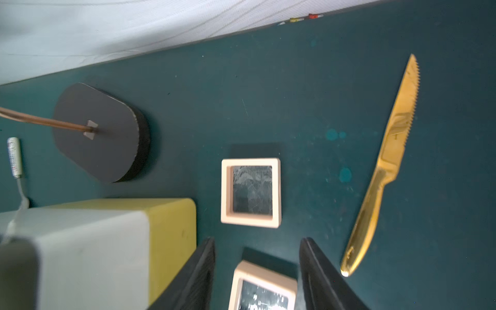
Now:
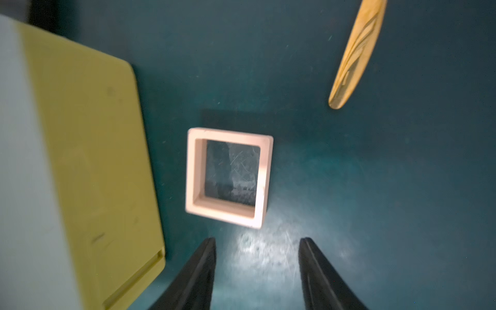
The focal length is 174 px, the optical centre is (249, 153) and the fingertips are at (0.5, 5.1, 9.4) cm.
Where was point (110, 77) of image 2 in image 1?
[181, 223]
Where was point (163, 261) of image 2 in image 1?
out of view
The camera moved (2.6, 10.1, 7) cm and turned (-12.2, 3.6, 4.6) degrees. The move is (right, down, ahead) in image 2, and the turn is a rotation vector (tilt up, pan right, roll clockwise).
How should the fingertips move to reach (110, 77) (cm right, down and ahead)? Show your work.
Match in image 1: (181, 223)
Lens distortion: small, but non-square pixels can throw off triangulation
Depth ≈ 14.1 cm
Right of the camera ≈ -11.3 cm
Down from the camera ≈ -5.7 cm
Offset = (right, down, depth) - fingertips = (-11.3, -5.7, 14.1) - (0.5, 5.1, 9.4) = (-11.8, -10.8, 4.7) cm
Between the fingers? no
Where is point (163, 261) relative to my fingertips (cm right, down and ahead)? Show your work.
Match in image 1: out of view, so can't triangulate
Depth ≈ 18.0 cm
Right of the camera ≈ -8.9 cm
Down from the camera ≈ 10.4 cm
Offset = (right, down, depth) - fingertips = (-8.9, 10.4, 18.0) - (0.5, 5.1, 9.4) = (-9.4, 5.3, 8.6) cm
Between the fingers? no
